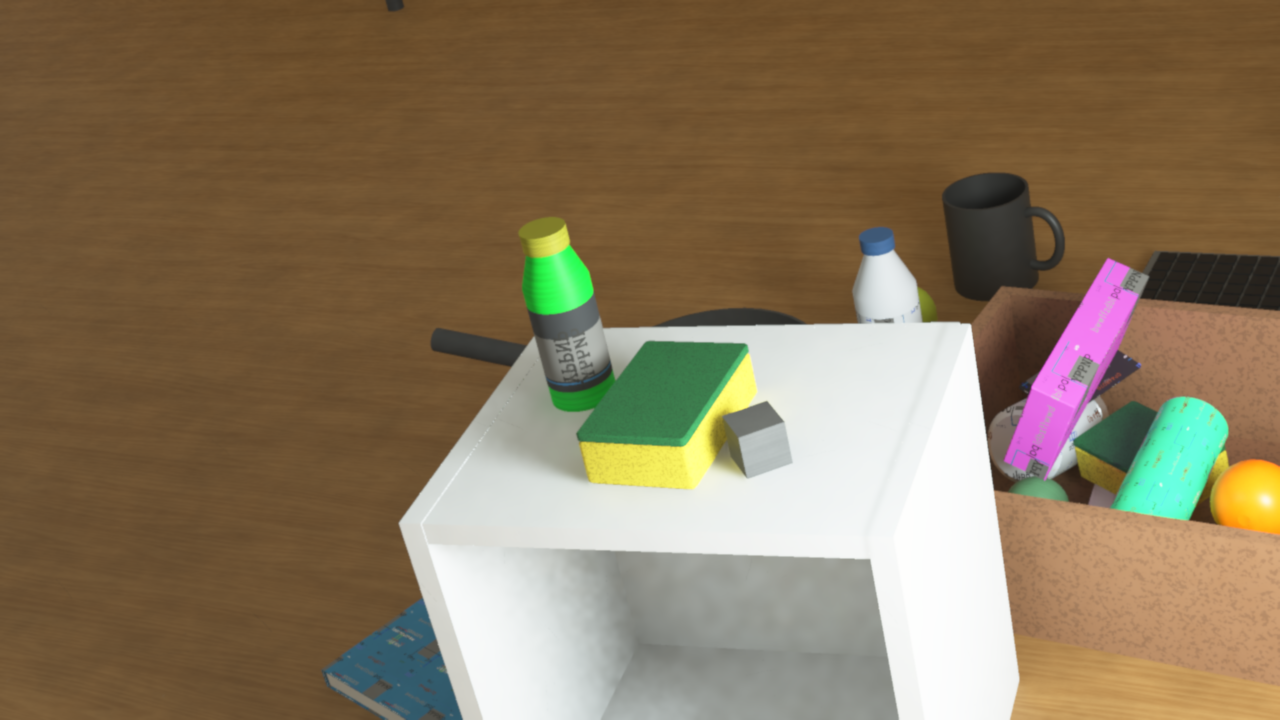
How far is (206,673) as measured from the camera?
1545 millimetres

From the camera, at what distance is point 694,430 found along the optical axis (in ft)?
3.548

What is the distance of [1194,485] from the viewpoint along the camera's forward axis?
1.336 m

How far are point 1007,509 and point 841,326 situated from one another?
0.671ft

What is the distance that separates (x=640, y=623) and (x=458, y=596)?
0.951ft

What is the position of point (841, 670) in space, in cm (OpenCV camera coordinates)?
(14.8, 22.8, 135.5)

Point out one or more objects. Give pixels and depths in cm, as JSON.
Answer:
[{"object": "box", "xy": [1075, 369], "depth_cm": 138.0}, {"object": "bottle", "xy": [564, 317], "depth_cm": 116.3}]

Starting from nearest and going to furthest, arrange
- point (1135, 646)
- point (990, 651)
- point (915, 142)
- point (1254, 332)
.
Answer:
point (990, 651), point (1135, 646), point (1254, 332), point (915, 142)

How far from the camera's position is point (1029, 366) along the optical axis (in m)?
1.602

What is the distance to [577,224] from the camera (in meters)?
2.181

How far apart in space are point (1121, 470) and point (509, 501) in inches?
21.54

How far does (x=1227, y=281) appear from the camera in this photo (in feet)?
5.669

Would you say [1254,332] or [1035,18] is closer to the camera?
[1254,332]

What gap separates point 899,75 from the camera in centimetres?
237.7

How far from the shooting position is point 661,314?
1938mm

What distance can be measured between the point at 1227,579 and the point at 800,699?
0.310 meters

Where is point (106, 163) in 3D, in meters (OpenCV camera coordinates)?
(-0.786, -0.290, 2.721)

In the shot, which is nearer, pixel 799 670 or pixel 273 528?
pixel 799 670
